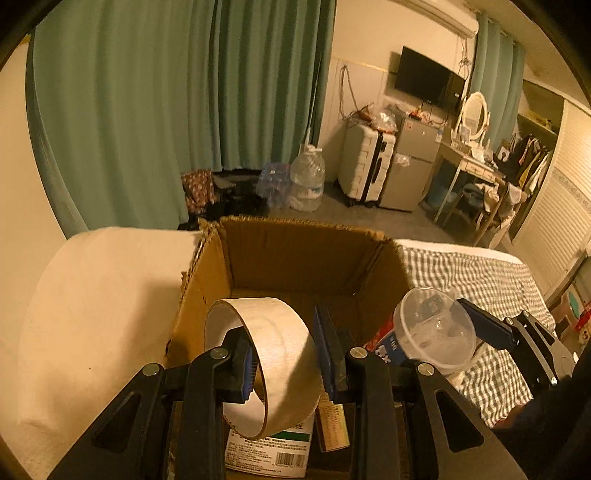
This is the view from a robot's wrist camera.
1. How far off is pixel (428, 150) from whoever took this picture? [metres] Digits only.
1.37
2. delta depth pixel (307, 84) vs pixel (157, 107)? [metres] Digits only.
0.67
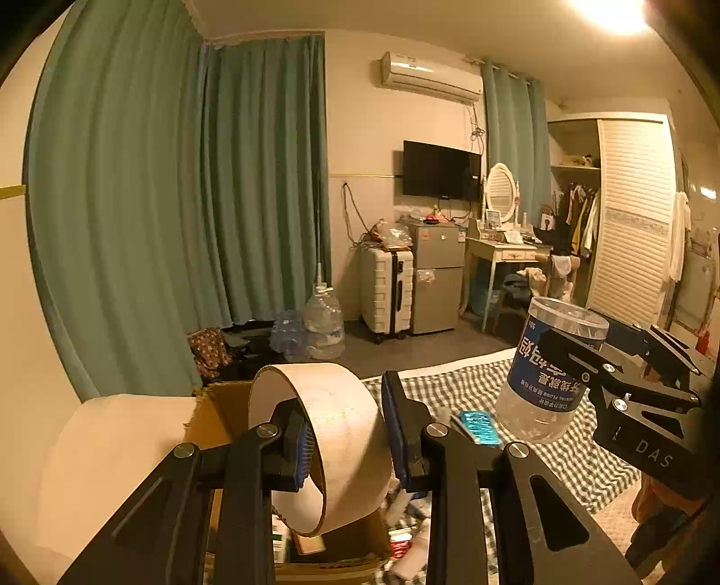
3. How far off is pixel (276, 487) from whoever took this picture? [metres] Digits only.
0.07
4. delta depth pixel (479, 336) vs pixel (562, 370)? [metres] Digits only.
1.82
